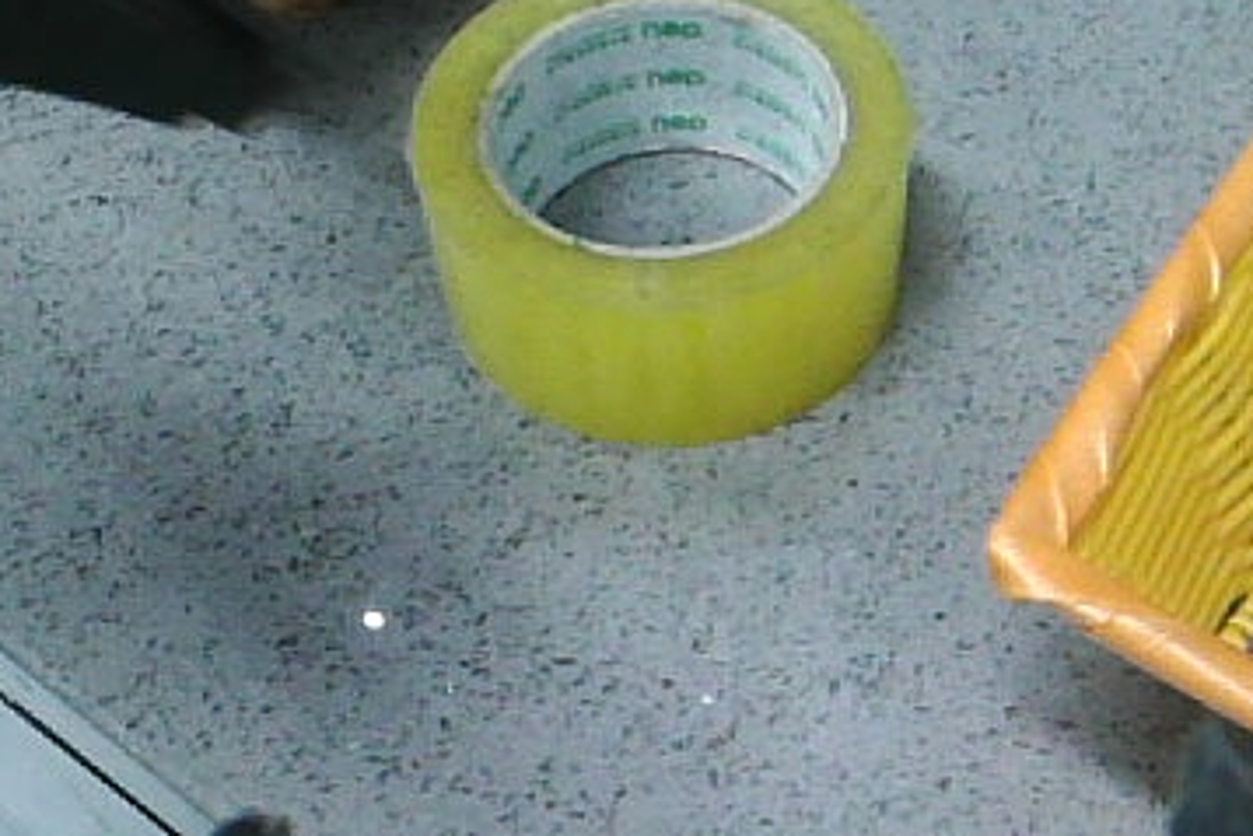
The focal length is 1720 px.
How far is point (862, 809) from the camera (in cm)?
33.5
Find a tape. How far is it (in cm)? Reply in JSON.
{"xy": [628, 57], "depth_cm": 41.4}
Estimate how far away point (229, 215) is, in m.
0.43
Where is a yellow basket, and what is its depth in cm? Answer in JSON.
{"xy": [1195, 463], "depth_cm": 32.4}
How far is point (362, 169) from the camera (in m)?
0.44
